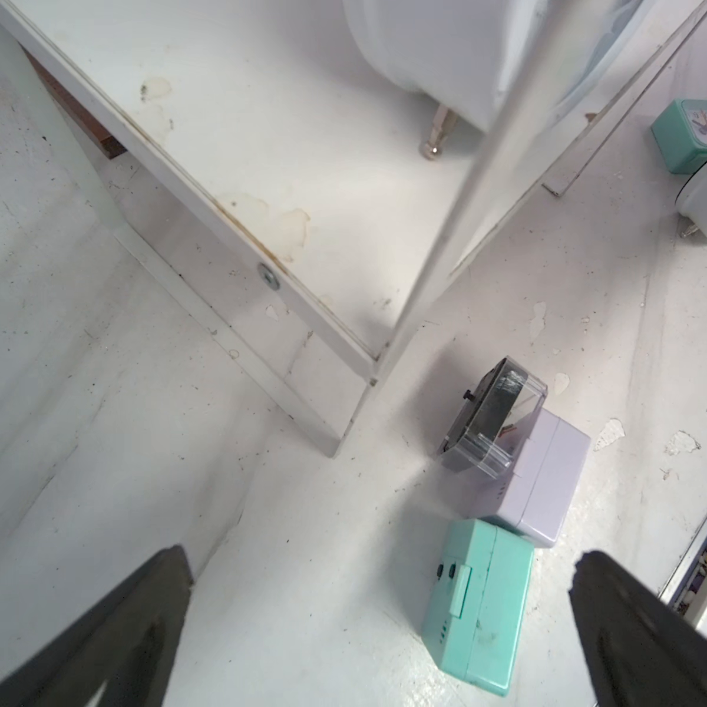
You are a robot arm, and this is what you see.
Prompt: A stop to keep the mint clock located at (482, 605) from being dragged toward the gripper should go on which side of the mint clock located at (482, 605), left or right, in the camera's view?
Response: Left

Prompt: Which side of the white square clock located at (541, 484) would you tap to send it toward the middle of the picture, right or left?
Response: Right

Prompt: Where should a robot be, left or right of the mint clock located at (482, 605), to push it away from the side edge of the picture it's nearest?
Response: Right

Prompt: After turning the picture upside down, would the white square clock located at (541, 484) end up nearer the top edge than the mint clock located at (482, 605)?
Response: No

